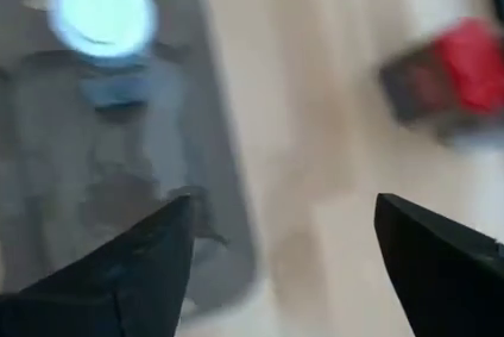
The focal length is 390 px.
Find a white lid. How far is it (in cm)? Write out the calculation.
Location: (102, 12)
Edge pixels: (49, 13), (156, 13)
Apparent size = 156 - 49 = 107 px
True size ≈ 4.8 cm
Distance = focal length × true size / apparent size = 390 × 4.8 / 107 = 17.5 cm
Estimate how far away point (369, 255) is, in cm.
32.8
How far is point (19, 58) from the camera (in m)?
0.265
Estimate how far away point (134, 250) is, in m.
0.072
